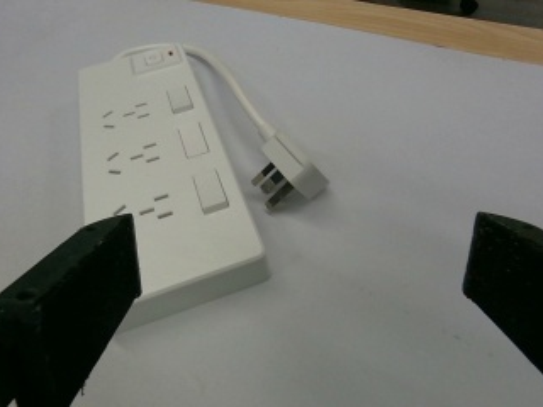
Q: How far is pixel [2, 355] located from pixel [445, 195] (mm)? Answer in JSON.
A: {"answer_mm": 217}
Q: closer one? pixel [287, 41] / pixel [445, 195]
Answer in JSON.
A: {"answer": "pixel [445, 195]"}
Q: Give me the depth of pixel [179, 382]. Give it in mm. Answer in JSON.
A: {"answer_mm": 167}
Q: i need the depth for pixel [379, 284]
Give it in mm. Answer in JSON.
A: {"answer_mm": 187}
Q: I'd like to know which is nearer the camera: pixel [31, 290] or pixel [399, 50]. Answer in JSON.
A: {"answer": "pixel [31, 290]"}
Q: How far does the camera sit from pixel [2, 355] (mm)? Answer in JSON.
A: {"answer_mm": 57}
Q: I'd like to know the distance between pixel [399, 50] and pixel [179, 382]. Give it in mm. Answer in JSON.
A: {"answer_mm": 295}
